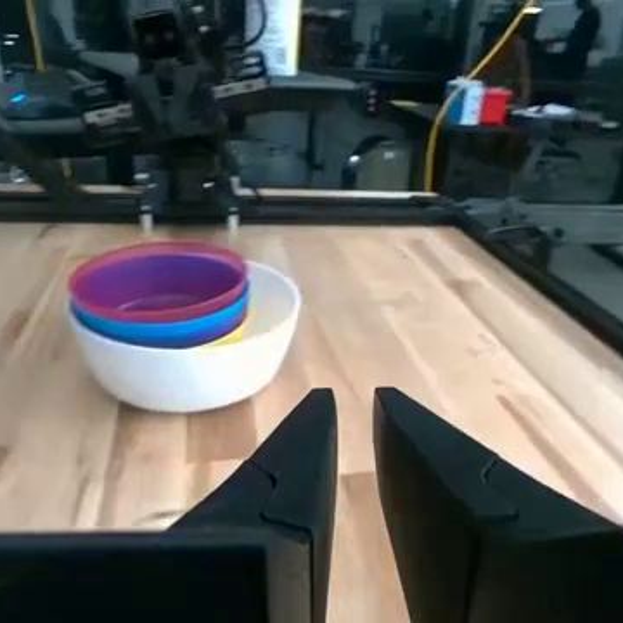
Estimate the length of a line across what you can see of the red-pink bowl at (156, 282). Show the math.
Physical size ≈ 11.6 cm
Opposite edges: (70, 282), (244, 282)
Apparent size = 244 - 70 = 174 px
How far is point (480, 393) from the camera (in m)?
0.417
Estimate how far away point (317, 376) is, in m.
0.419
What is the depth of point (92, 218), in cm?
70.5
